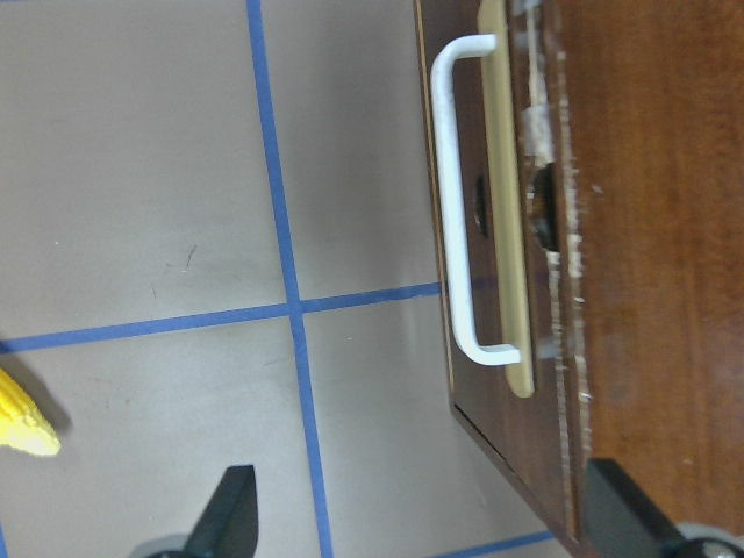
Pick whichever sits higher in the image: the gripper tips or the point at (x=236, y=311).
The point at (x=236, y=311)

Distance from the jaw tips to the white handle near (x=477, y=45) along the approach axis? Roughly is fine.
12 cm

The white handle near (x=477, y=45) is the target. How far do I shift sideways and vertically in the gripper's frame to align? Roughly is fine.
Right 4 cm, up 16 cm

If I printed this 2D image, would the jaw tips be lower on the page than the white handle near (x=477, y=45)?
Yes

